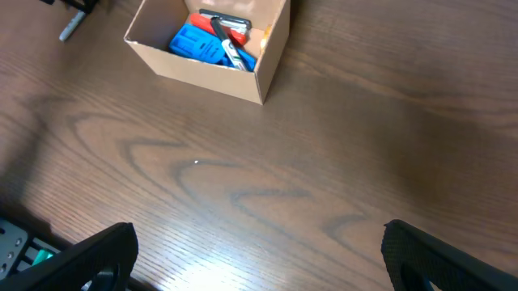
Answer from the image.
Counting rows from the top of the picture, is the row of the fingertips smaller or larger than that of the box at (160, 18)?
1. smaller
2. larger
2. larger
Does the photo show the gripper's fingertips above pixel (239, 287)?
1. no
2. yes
2. yes
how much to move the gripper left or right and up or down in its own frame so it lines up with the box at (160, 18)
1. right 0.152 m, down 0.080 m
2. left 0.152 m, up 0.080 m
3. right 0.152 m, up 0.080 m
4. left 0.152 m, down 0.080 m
2. left 0.152 m, up 0.080 m
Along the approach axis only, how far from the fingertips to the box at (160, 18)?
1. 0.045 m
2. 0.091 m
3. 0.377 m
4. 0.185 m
3. 0.377 m
